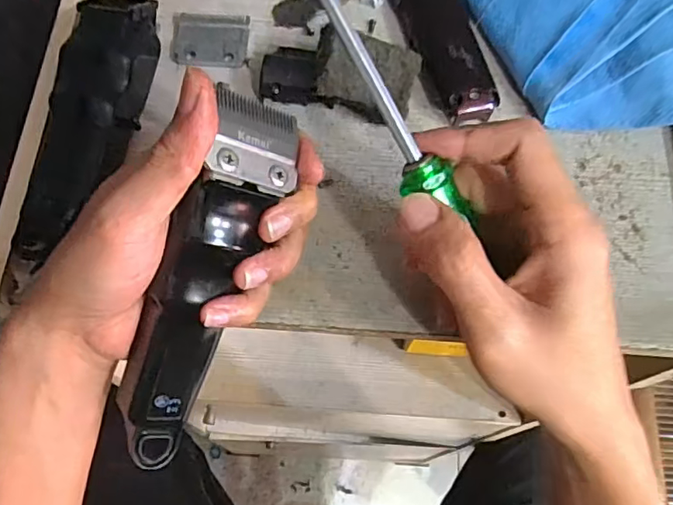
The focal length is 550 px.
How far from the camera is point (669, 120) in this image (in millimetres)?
337

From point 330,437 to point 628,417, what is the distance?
0.616 meters

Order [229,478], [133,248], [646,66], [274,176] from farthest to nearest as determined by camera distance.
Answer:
[229,478] → [646,66] → [274,176] → [133,248]

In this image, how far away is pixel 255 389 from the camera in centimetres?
54.3

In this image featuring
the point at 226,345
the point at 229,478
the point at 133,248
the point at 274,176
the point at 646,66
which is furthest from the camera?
the point at 229,478

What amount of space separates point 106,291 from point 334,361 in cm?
36.7

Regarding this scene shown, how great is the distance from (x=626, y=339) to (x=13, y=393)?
0.311 m

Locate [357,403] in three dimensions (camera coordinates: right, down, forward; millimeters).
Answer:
(21, 156, 549)

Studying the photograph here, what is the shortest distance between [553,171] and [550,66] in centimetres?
14.4

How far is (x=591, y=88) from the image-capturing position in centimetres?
34.8

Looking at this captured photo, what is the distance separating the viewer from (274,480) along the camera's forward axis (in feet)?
3.546

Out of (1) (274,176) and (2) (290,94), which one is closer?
(1) (274,176)

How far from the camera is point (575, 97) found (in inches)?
13.77

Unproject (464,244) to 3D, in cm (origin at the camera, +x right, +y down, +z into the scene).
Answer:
(5.1, -0.2, 22.4)

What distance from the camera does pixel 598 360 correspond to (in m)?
0.231

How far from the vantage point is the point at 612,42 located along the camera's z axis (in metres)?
0.336

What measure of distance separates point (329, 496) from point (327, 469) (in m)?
0.052

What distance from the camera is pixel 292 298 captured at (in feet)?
0.985

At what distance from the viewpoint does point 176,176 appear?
21.6cm

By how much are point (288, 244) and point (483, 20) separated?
0.207 meters

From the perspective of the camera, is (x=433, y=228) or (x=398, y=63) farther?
(x=398, y=63)

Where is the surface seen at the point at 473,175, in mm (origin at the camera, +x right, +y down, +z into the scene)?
(61, -33, 258)

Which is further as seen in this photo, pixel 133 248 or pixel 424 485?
pixel 424 485
